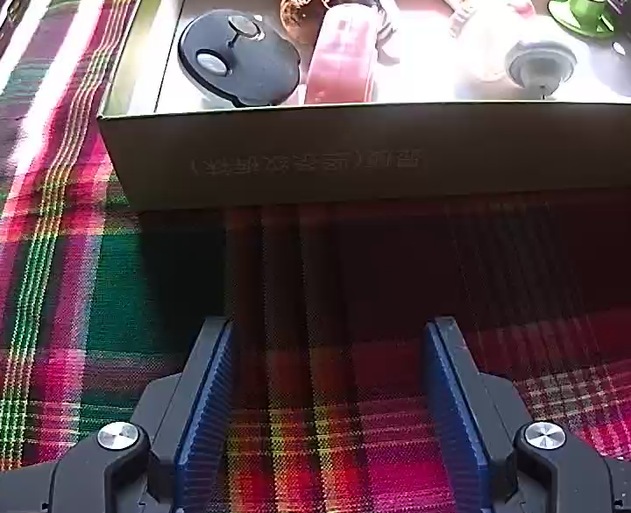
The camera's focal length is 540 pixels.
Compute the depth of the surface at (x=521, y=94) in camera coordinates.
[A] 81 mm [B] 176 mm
B
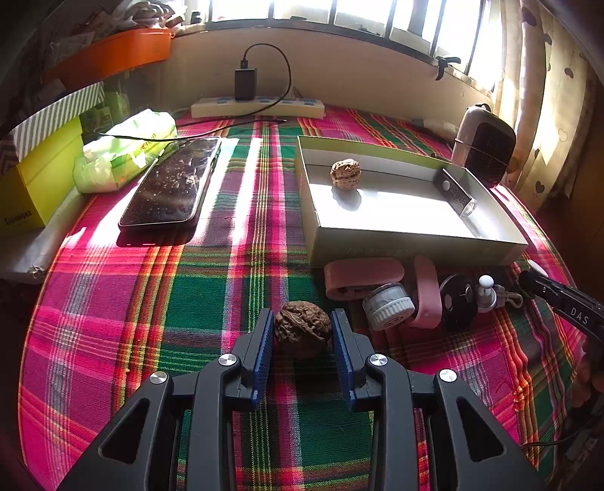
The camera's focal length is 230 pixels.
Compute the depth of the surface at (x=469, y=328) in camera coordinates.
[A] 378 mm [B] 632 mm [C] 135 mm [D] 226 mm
C
